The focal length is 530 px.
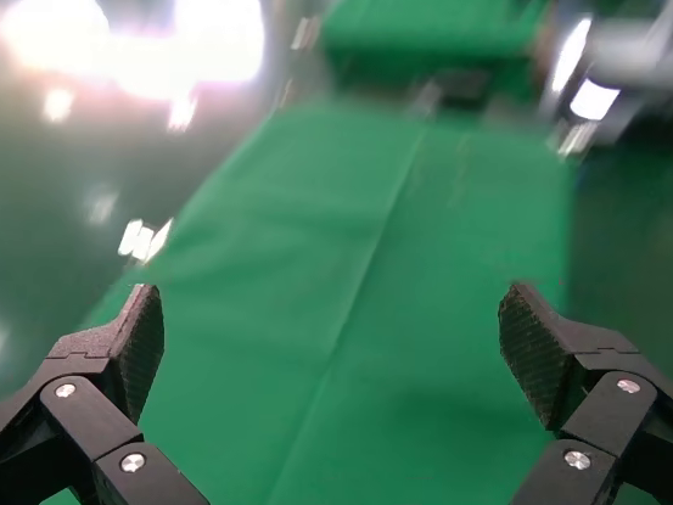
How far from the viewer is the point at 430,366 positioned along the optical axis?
0.64 m

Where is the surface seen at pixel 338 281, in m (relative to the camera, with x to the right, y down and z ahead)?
(0.002, 0.040, 0.719)

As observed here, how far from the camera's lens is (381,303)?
0.70 meters

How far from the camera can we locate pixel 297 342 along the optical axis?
0.65 metres

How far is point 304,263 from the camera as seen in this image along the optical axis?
0.74 m

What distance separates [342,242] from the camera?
77.3cm

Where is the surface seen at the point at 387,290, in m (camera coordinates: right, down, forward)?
(0.067, 0.051, 0.717)

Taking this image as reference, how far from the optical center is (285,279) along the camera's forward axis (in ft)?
2.34

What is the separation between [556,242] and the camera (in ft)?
2.66

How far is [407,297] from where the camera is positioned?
711mm

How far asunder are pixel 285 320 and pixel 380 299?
0.13 meters

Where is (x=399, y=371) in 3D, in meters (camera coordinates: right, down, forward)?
(0.074, 0.142, 0.630)

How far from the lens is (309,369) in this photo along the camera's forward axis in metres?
0.62

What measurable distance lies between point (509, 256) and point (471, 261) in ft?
0.19
